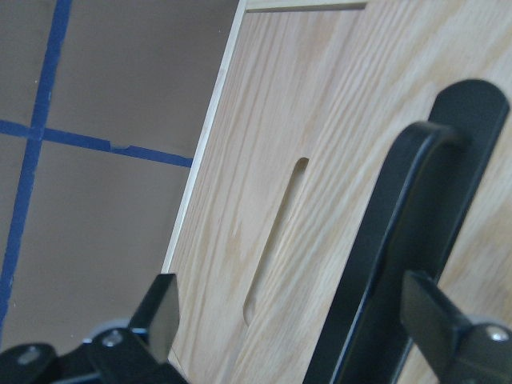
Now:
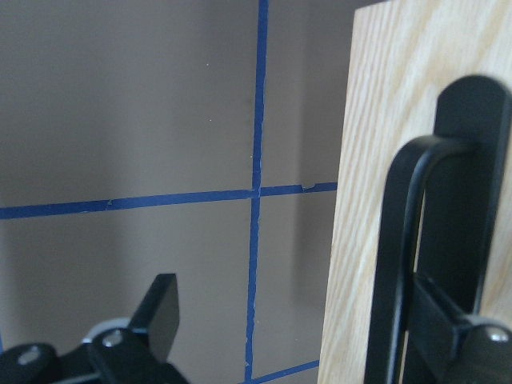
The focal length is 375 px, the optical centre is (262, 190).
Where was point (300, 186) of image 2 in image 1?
[107, 142]
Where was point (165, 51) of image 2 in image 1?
out of view
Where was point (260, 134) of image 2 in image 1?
[56, 55]
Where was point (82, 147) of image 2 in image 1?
out of view
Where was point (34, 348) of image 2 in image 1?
on the gripper
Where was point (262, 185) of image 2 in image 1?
[47, 125]
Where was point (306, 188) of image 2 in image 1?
[116, 147]
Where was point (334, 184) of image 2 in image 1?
[159, 153]
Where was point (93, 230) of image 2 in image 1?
out of view
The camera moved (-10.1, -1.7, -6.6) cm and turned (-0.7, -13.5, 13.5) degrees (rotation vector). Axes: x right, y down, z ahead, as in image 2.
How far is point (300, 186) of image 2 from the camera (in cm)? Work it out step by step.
Same point in image 1: (107, 142)
Lens distortion: small
Without the rotation = (107, 142) rotated by (0.7, 13.5, -13.5) degrees = (195, 166)
Disparity in x = 195 - 300 = -105 px
Pixels from centre = 195 - 262 = -67 px
Depth = (focal length * move right - pixels from centre * move ahead) / disparity = (375 * (-10.1) - (-67) * (-6.6)) / (-105) = (-3787.5 - 442.2) / (-105) = -4229.7 / (-105) = 40.3 cm
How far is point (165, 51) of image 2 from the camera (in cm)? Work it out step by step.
Same point in image 1: out of view, so can't triangulate
Depth: about 31.4 cm
